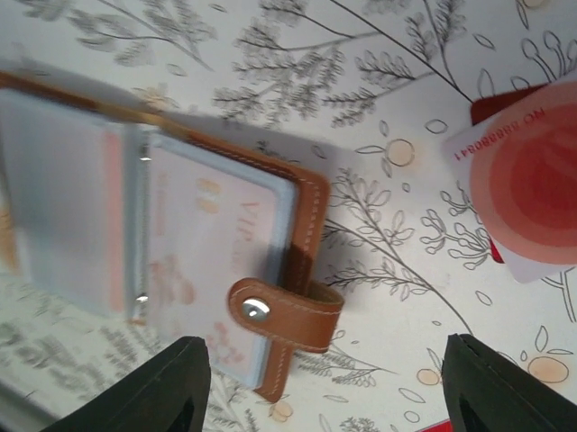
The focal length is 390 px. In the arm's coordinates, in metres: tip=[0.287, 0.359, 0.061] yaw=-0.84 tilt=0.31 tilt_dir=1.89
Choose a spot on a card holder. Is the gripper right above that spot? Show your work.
Card holder: pixel (282, 306)
Going straight down, the gripper lands at: (372, 267)
Error right in the picture ~ -0.025 m
Error up in the picture ~ -0.005 m
Picture right, in the arm's axes = (cos(yaw), sin(yaw)) = (cos(-0.84), sin(-0.84)) = (0.667, -0.745)
Picture up, in the arm's axes = (-sin(yaw), cos(yaw)) = (0.745, 0.667)
Move = error right * picture right + error up * picture up = -0.025 * (0.667, -0.745) + (-0.005) * (0.745, 0.667) = (-0.020, 0.015) m
Target = tip + move = (0.287, 0.359) + (-0.020, 0.015) = (0.267, 0.374) m
Length of the move = sqrt((-0.020)**2 + 0.015**2) = 0.025 m
Lined up (within 0.02 m)? 0.025 >= 0.02, so no
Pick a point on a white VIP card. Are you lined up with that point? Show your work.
White VIP card: pixel (221, 204)
Going straight down, the gripper lands at: (372, 267)
Error right in the picture ~ -0.051 m
Error up in the picture ~ 0.024 m
Picture right, in the arm's axes = (cos(yaw), sin(yaw)) = (cos(-0.84), sin(-0.84)) = (0.667, -0.745)
Picture up, in the arm's axes = (-sin(yaw), cos(yaw)) = (0.745, 0.667)
Move = error right * picture right + error up * picture up = -0.051 * (0.667, -0.745) + 0.024 * (0.745, 0.667) = (-0.016, 0.054) m
Target = tip + move = (0.287, 0.359) + (-0.016, 0.054) = (0.271, 0.413) m
Length of the move = sqrt((-0.016)**2 + 0.054**2) = 0.056 m
Lined up (within 0.02 m)? 0.056 >= 0.02, so no
